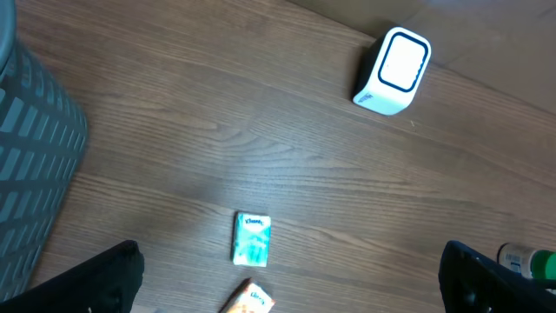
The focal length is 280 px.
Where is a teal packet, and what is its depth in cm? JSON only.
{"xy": [252, 234], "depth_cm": 41.9}
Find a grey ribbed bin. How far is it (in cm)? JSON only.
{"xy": [43, 121], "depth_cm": 24.6}
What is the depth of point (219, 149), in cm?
44.6
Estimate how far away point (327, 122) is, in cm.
50.0
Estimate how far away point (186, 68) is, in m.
0.446
